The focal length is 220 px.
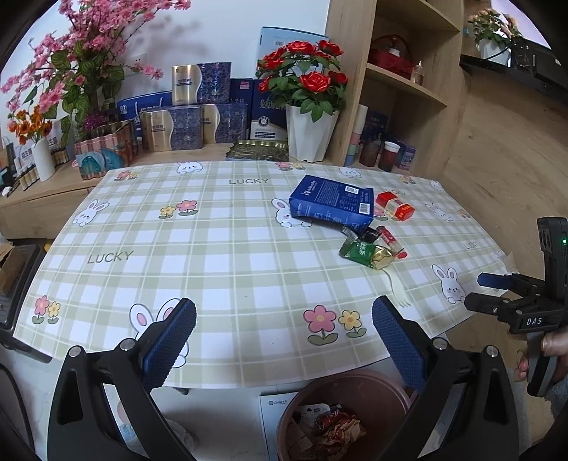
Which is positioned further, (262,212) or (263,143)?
(263,143)

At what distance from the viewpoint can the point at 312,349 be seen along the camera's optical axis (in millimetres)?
222

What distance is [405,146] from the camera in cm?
78.2

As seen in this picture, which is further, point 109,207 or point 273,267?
point 109,207

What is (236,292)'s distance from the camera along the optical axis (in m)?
0.270

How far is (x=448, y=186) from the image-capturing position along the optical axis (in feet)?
2.441

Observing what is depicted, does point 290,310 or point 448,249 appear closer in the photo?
point 290,310

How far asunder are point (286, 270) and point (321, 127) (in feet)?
1.652

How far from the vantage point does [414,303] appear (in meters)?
0.282

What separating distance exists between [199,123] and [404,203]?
2.296 feet

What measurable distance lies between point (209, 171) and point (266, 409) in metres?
0.658

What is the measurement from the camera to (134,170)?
0.498m

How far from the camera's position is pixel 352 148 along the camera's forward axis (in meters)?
0.704

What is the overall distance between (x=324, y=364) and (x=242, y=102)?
840 mm

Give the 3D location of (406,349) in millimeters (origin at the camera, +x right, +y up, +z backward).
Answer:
(51, -47, -70)

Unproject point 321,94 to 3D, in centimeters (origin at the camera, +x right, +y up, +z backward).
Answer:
(11.5, 41.3, -53.6)

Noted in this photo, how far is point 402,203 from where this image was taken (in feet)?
1.552
